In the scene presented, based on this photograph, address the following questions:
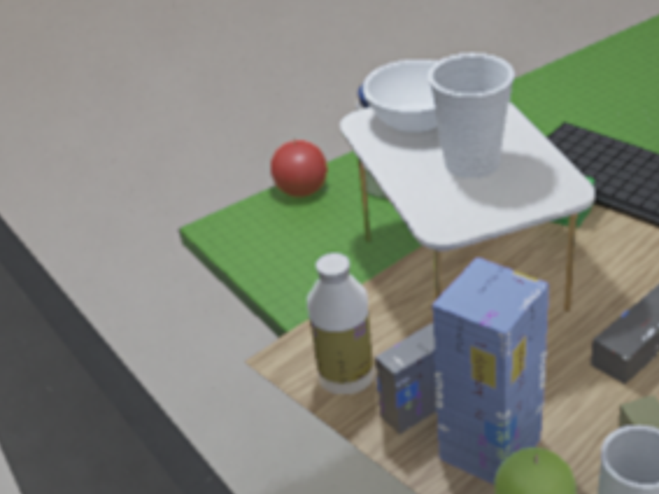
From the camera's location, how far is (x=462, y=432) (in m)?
0.96

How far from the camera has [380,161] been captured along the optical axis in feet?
3.69

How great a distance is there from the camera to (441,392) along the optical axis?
0.94 meters

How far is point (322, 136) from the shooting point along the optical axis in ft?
9.56

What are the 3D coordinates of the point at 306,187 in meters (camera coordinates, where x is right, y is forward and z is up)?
(-0.027, 1.337, 0.072)

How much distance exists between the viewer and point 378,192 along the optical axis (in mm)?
1341

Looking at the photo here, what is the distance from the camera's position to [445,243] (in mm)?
1006

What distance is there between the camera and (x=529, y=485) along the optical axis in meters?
0.89

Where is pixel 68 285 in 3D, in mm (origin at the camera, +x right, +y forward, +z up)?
(-589, 2502, -90)

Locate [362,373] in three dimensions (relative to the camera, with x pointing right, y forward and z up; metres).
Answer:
(0.033, 1.075, -0.128)

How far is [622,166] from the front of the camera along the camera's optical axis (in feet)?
4.36

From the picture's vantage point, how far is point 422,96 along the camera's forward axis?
120.4 cm
